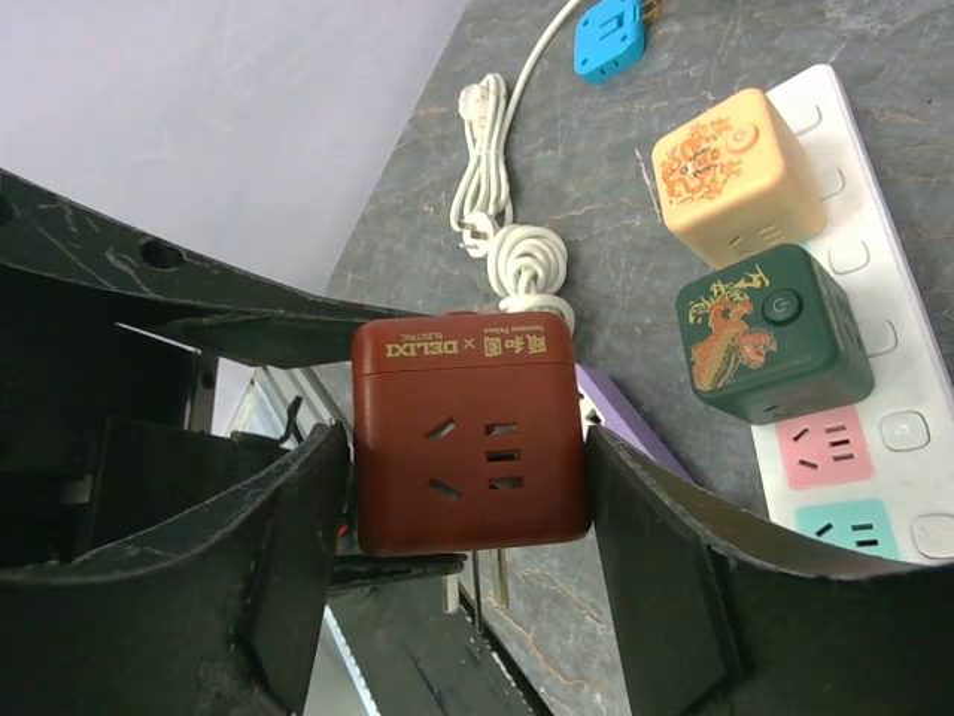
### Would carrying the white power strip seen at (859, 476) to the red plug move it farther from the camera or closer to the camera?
closer

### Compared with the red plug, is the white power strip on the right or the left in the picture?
right

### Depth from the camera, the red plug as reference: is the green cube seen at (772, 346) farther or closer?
farther

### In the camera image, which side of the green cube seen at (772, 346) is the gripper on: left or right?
left

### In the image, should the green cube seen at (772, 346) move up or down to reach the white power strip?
down

